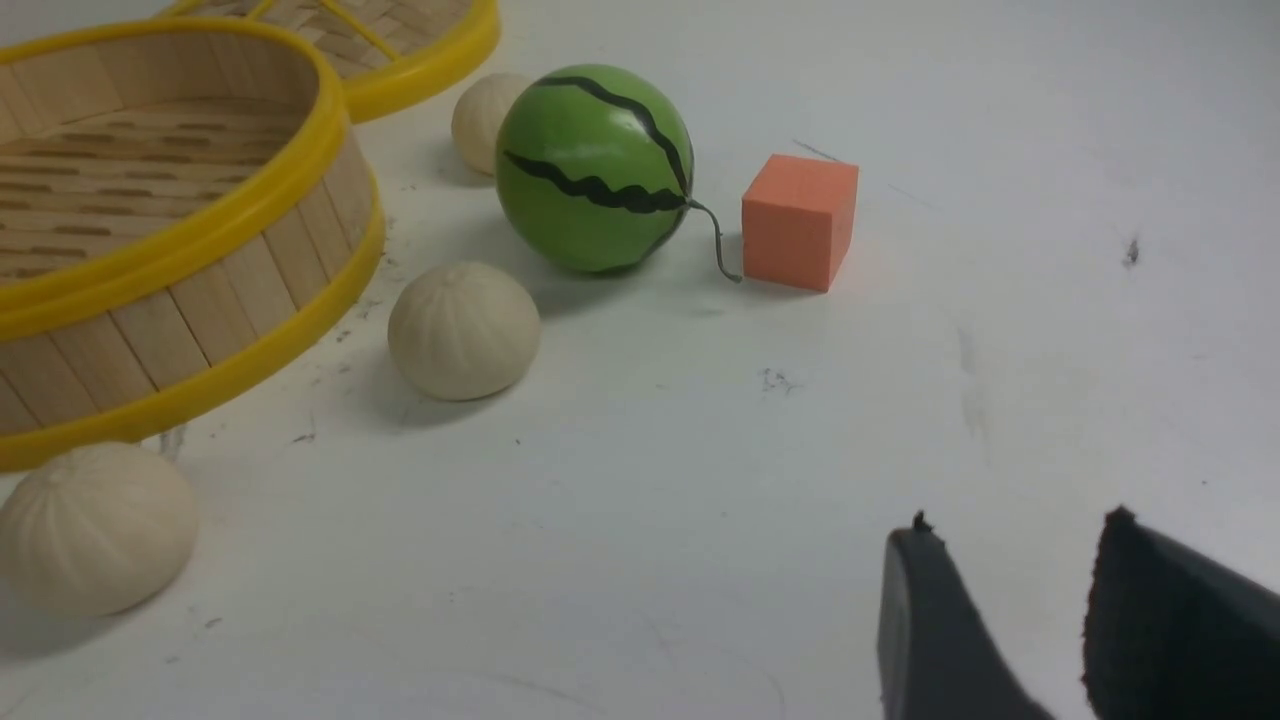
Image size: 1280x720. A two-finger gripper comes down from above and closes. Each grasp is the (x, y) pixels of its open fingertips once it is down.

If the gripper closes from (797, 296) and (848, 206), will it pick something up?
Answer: Yes

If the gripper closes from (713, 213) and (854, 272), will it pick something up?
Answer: No

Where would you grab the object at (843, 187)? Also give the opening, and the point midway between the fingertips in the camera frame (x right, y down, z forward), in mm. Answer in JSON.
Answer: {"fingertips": [[730, 231], [874, 258]], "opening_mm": 58, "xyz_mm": [55, -51, 351]}

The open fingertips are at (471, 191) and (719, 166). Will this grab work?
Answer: Yes

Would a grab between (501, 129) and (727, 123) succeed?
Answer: No

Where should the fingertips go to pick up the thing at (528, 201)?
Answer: [[488, 197], [696, 137]]

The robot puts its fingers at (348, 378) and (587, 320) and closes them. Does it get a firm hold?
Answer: Yes

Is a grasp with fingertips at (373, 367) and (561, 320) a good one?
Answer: Yes

